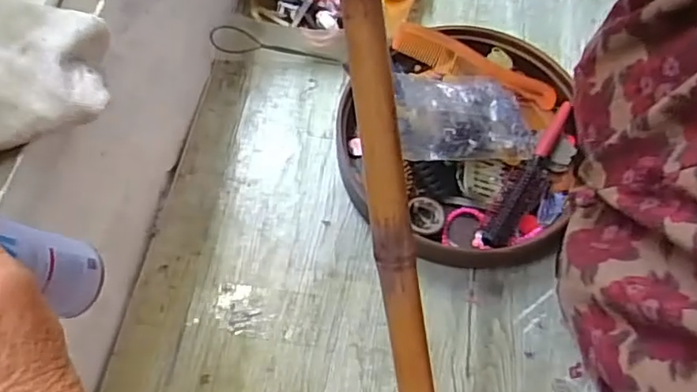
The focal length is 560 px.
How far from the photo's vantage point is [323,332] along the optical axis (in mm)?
599

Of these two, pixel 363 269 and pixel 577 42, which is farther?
pixel 577 42

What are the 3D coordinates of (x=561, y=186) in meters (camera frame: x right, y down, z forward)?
(0.240, -0.010, 0.631)

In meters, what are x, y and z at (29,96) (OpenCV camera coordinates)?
(-0.228, -0.071, 0.400)

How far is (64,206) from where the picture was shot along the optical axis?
1.512ft

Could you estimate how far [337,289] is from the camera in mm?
615

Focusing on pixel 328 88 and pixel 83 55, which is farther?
pixel 328 88

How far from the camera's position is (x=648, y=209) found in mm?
296

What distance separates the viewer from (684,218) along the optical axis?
269mm

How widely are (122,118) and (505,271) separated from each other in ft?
1.40

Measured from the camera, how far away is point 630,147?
318mm

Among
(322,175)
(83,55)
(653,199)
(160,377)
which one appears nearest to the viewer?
(653,199)

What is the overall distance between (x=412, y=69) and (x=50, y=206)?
0.44m

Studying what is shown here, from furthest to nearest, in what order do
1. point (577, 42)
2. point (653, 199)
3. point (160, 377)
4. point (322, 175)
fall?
1. point (577, 42)
2. point (322, 175)
3. point (160, 377)
4. point (653, 199)

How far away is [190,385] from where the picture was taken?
1.897 ft

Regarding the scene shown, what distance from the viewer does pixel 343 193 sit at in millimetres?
665

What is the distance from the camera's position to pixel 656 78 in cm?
30.5

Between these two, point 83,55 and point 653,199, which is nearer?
point 653,199

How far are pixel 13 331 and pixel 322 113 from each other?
51.1 cm

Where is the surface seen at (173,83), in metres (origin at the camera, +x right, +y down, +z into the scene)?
(-0.196, -0.126, 0.626)

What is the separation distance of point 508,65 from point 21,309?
60.2cm

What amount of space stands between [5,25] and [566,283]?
45.3 cm

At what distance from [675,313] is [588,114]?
6.21 inches
